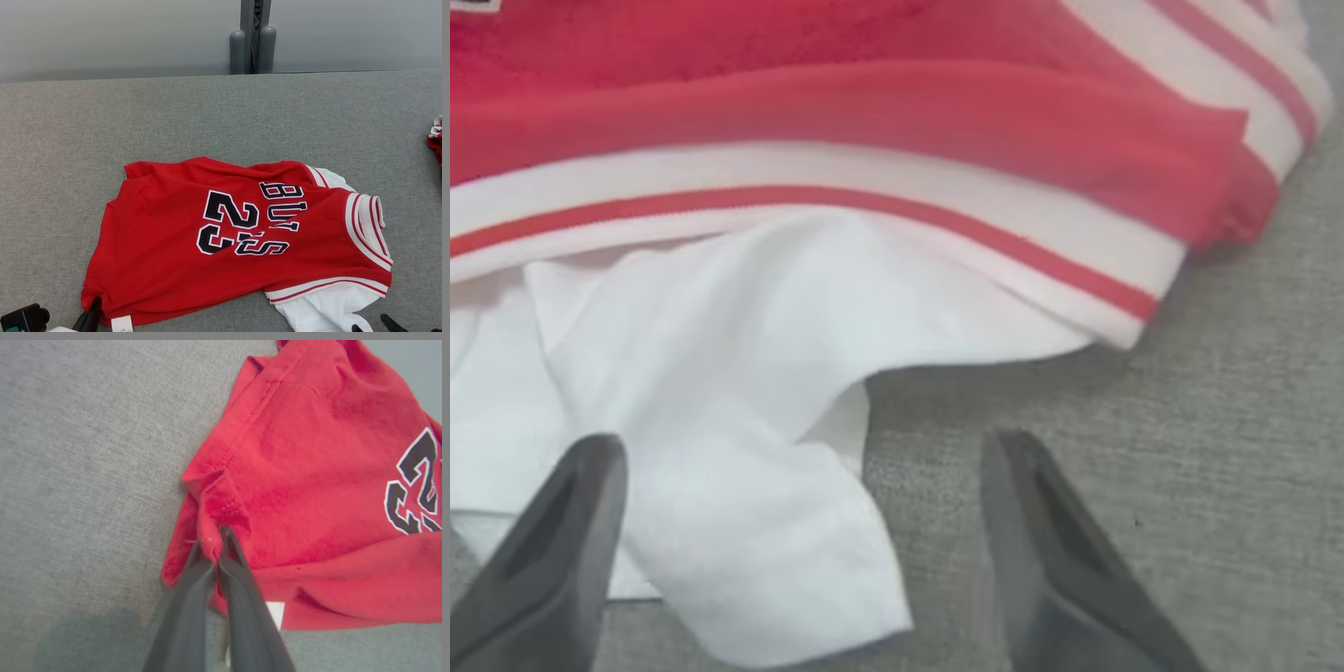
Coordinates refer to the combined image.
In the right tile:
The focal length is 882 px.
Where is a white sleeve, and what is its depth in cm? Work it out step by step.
Pixel: (669, 401)
Endpoints: (718, 236), (783, 665)
Apparent span = √((783 − 718)² + (665 − 236)²) = 434 px
Physical span ≈ 6.4 cm
Distance = focal length × physical span ÷ apparent span = 882 × 6.4 ÷ 434 = 13.0 cm
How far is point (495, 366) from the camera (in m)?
0.160
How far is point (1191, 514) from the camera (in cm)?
12.2
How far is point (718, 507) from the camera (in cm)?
12.6
